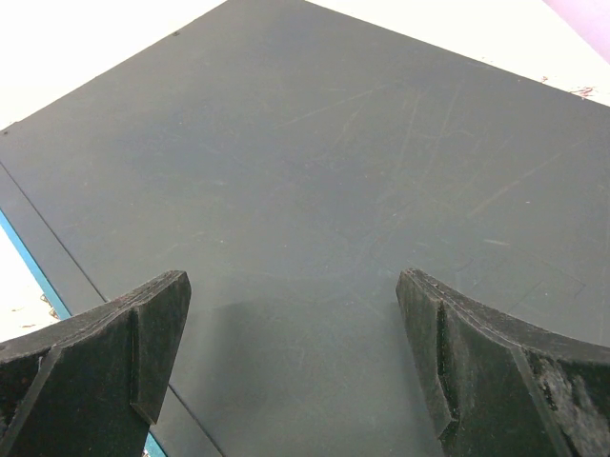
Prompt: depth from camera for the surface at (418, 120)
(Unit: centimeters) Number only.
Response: 23.0

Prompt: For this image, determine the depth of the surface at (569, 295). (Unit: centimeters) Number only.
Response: 15.9

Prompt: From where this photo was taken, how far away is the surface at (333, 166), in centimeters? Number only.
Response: 21.7

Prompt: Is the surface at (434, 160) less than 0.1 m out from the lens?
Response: No.

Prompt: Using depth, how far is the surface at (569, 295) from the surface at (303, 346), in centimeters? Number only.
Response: 11.6

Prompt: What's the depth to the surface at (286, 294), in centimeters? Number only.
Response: 17.5

